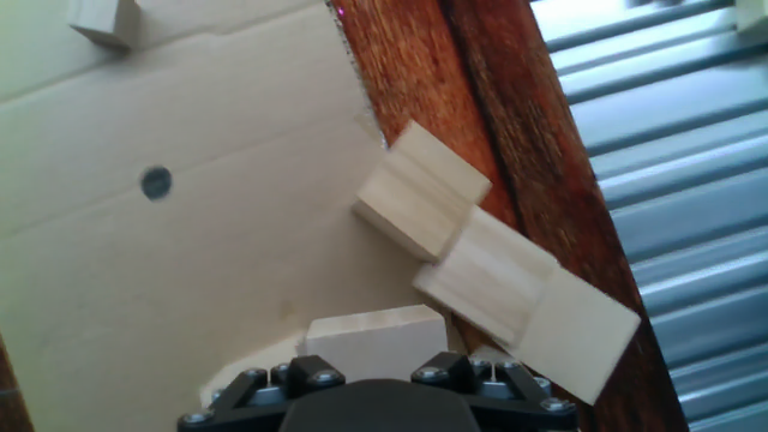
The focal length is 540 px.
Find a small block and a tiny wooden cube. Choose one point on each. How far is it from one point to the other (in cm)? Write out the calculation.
Small block: pixel (118, 28), depth ≈ 35.2 cm
Tiny wooden cube: pixel (420, 193), depth ≈ 31.9 cm
Difference across the image ≈ 22.2 cm
Depth difference = 35.2 - 31.9 = 3.3 cm
Distance = √(difference across the image² + depth difference²) = √(22.2² + 3.3²) = 22.4 cm
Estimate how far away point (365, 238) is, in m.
0.375
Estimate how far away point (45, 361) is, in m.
0.368
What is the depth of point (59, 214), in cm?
37.1
